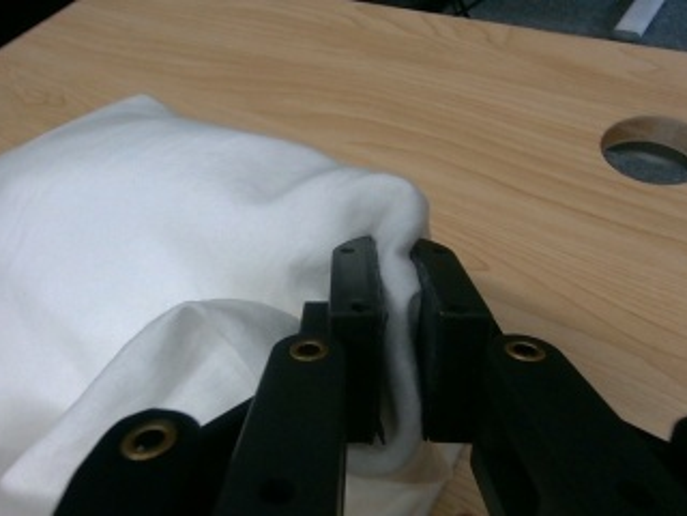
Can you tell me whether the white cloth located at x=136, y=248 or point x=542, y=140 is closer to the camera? The white cloth located at x=136, y=248
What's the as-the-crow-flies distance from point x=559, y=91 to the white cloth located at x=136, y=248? Roughly 244 millimetres
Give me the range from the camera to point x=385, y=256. Roughly 110 millimetres
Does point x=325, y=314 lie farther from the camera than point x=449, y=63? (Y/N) N
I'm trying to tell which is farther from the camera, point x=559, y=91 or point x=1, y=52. Point x=1, y=52
